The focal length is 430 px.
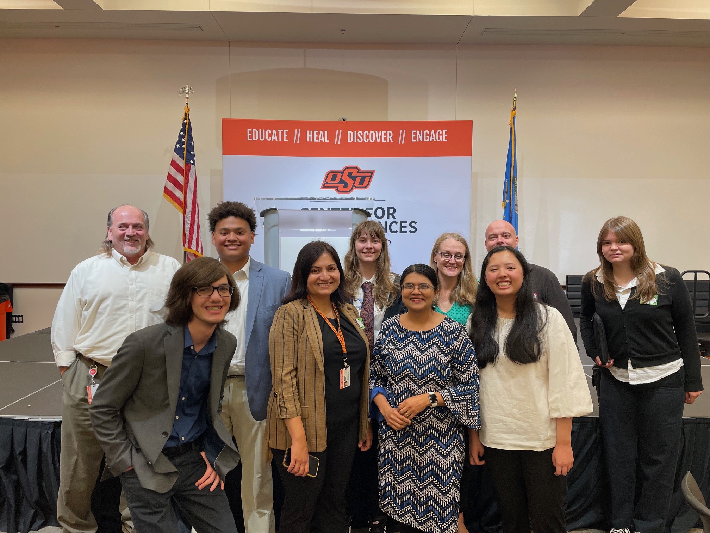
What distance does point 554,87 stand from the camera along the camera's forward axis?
6078mm

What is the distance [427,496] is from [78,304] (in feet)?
6.25

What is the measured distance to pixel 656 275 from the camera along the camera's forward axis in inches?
86.5

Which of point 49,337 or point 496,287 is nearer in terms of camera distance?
point 496,287

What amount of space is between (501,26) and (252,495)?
5.89 meters

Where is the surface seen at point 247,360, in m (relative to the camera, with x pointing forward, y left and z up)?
(2.01, 0.50, -0.44)

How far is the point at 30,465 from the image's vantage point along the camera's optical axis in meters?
2.35

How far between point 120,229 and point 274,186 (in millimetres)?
3056

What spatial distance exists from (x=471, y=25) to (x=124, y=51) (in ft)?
15.3

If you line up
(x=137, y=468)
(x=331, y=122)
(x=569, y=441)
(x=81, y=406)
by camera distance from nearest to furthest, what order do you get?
1. (x=137, y=468)
2. (x=569, y=441)
3. (x=81, y=406)
4. (x=331, y=122)

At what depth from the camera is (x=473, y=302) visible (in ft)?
7.47

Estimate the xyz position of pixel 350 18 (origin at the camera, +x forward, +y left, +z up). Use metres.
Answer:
(5.35, 0.06, 3.06)

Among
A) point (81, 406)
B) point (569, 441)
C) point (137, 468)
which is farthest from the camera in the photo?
point (81, 406)

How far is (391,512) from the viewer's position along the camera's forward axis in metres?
1.82

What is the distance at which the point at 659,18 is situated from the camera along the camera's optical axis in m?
5.32

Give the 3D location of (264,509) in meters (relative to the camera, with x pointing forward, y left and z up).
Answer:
(2.12, 0.44, -1.19)

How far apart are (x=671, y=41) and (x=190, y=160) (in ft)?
21.7

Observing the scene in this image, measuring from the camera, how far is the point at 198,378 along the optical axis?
4.99ft

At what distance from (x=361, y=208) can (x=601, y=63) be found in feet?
13.4

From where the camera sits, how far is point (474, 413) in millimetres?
1766

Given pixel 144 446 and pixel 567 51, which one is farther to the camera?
pixel 567 51

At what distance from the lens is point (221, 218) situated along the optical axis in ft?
7.16

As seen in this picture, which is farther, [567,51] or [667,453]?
[567,51]
